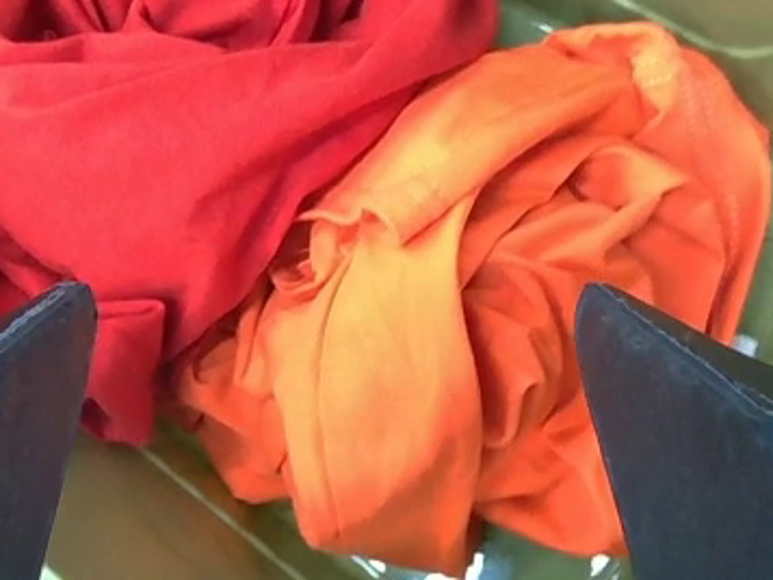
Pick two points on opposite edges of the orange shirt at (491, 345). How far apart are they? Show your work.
Actual size ≈ 21.5 cm
Edges: (326, 549), (715, 70)
Apparent size = sqrt((715 - 326)^2 + (549 - 70)^2) = 617 px
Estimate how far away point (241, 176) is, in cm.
26.7
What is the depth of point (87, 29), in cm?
32.4
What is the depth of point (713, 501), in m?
0.10
